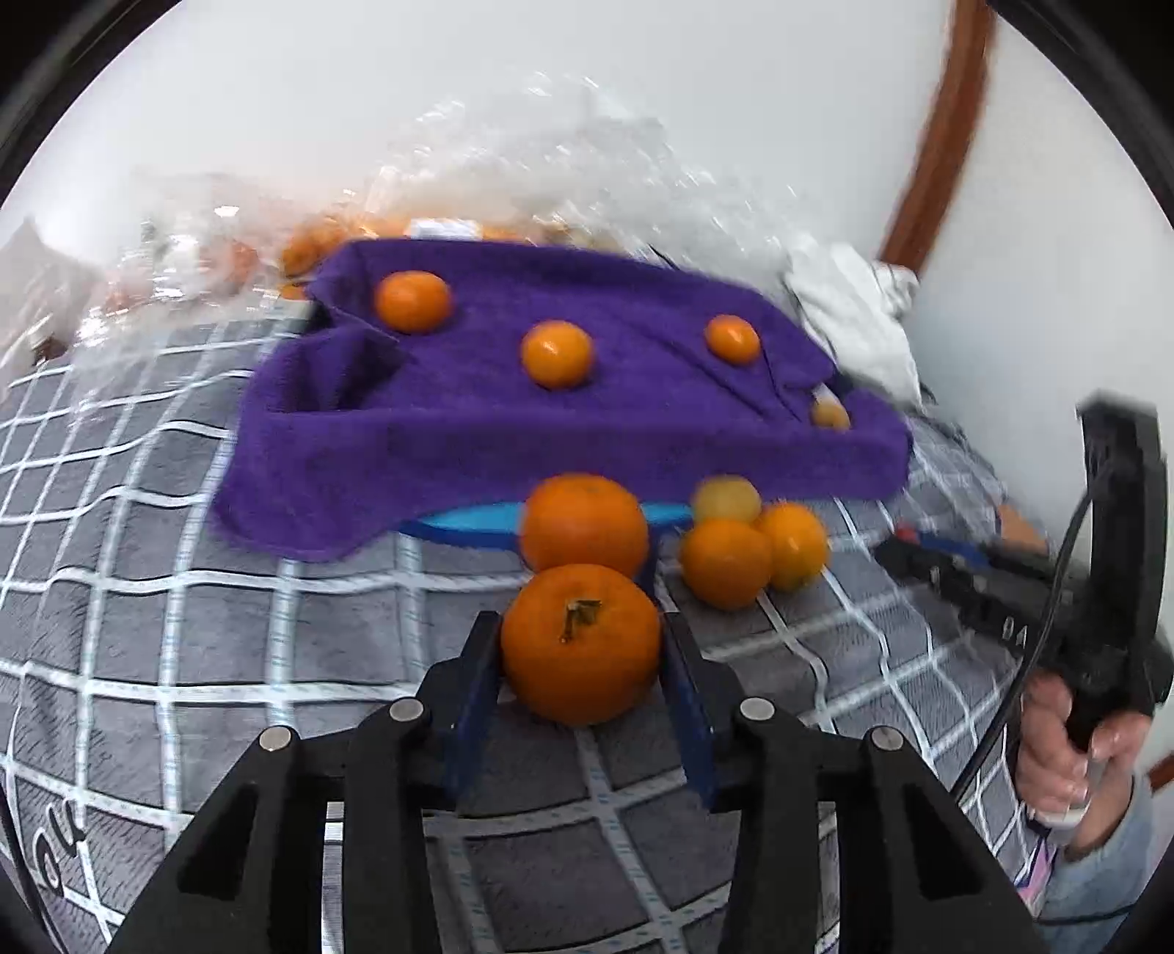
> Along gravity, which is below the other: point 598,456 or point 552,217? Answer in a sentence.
It's point 598,456.
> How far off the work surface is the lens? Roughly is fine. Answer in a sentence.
The camera is at 12 centimetres.
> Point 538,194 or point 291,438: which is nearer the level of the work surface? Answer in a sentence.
Point 291,438 is lower.
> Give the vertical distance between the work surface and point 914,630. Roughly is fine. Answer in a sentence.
Its height is 0 centimetres.
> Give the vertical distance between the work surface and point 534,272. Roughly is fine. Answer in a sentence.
Its height is 2 centimetres.
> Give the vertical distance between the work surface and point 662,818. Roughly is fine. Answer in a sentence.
Its height is 0 centimetres.
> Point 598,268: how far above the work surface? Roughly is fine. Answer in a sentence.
It's 3 centimetres up.
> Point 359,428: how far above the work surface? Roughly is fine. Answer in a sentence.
It's 3 centimetres up.
